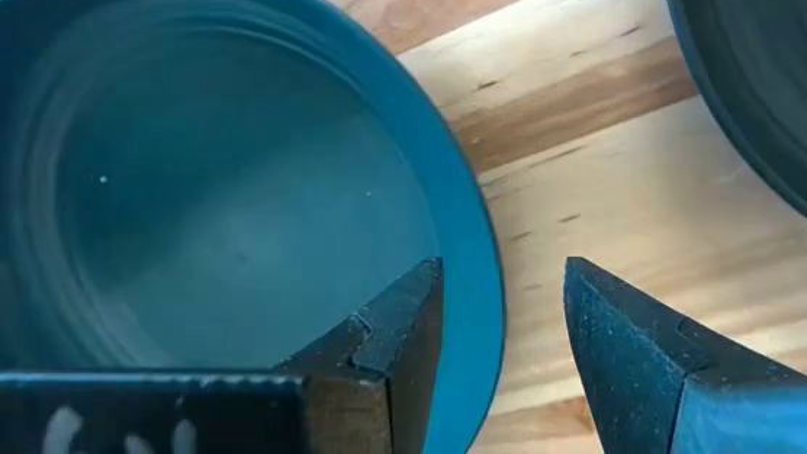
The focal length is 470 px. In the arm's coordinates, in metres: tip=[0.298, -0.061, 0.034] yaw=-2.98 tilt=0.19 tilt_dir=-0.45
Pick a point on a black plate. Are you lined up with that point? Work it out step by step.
Black plate: at (799, 5)
Where the gripper would land: (521, 221)
Offset right in the image ≈ 0.069 m
Offset up in the image ≈ 0.063 m
Image right, in the arm's axes = (cos(yaw), sin(yaw)) = (cos(-2.98), sin(-2.98)) = (-0.987, -0.161)
Image up, in the arm's axes = (-sin(yaw), cos(yaw)) = (0.161, -0.987)
Move = offset right × image right + offset up × image up = 0.069 × (-0.987, -0.161) + 0.063 × (0.161, -0.987) = (-0.058, -0.073) m
Target = tip + move = (0.298, -0.061) + (-0.058, -0.073) = (0.240, -0.134) m
Distance to move = √((-0.058)² + (-0.073)²) = 0.093 m
Lined up (within 0.02 m)? 0.093 ≥ 0.02, so no
